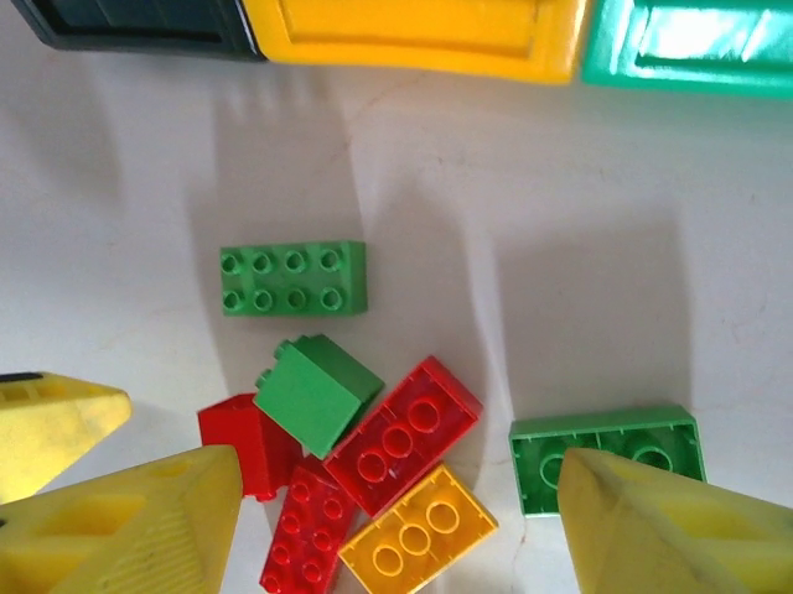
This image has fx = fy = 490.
**Question:** I'd like to know the distance between the yellow brick seen at (436, 522) and the green brick seen at (317, 277).
**Answer:** About 11.1 cm

**Question:** Jaw opening for the green brick seen at (317, 277)?
**Answer:** About 3.0 cm

**Question:** How far back from the lens is the green lego seen at (315, 392)?
**Answer:** About 19.6 cm

**Question:** Checking: how far is the yellow brick seen at (436, 522) from my camera right now?
**Answer:** About 19.6 cm

**Question:** How wide is the green lego seen at (315, 392), so I know how far to open the claw?
**Answer:** About 4.1 cm

